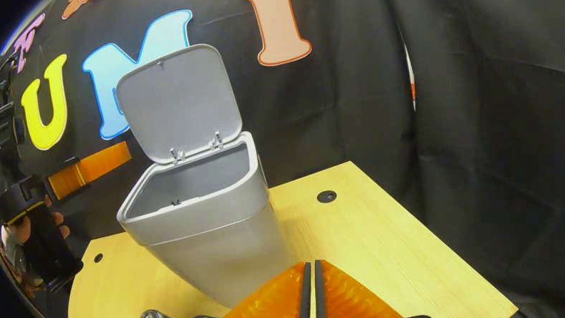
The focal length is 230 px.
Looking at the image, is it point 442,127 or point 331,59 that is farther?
point 331,59

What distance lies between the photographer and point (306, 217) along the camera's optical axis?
55.7cm

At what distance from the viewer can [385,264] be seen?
0.347m

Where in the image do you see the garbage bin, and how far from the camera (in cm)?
(203,224), 23.9 cm

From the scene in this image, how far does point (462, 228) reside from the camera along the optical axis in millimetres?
542

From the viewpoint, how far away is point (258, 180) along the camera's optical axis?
0.830ft

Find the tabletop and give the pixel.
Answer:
(395,260)

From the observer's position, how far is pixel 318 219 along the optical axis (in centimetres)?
53.6

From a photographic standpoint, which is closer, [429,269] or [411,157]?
[429,269]

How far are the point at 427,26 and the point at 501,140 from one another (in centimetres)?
37.5

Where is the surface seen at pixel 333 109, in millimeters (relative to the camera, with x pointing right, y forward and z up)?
(160, 699, 180)

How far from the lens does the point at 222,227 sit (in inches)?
9.63

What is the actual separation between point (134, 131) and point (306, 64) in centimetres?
49.6

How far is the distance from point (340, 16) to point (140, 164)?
775 millimetres

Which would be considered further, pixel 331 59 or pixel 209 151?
pixel 331 59

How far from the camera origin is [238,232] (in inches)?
9.98

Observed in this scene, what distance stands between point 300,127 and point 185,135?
1.275 feet

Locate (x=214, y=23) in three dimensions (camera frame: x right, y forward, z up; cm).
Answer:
(-19.6, 49.4, 41.3)

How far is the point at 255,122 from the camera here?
64.6 centimetres
